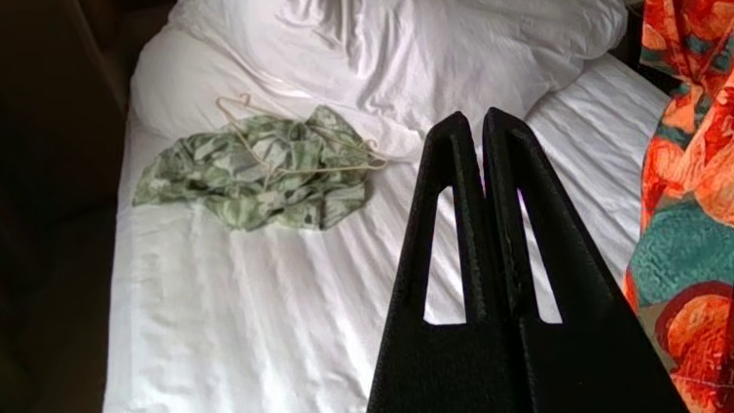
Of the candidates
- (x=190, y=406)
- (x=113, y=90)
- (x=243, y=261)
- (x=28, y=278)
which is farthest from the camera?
(x=28, y=278)

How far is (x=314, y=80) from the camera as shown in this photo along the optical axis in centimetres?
124.1

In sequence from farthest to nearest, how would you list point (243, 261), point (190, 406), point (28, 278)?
point (28, 278)
point (243, 261)
point (190, 406)

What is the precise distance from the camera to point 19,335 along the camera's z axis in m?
1.814

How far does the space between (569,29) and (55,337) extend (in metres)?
1.592

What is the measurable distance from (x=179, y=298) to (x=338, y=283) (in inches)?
10.45

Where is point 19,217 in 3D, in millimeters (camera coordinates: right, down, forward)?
(-1053, 29, 2007)

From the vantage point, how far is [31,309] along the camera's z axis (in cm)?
194.3

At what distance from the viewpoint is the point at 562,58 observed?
4.256ft

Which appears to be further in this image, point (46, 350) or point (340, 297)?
point (46, 350)

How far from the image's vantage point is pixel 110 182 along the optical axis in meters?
2.241

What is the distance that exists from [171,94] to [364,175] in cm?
48.3

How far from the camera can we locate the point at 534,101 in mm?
1298

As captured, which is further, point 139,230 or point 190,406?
point 139,230

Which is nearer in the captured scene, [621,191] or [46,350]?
[621,191]

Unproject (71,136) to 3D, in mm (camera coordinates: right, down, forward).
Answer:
(-954, -230, 2106)

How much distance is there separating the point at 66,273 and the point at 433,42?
145.4 centimetres

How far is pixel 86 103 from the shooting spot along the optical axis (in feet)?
6.716

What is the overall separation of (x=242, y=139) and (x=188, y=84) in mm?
206

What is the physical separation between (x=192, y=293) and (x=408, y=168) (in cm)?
46.1

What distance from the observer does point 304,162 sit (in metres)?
1.223

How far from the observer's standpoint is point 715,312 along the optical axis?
9.49 inches

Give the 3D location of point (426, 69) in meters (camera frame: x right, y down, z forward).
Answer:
(0.115, -0.265, 1.198)
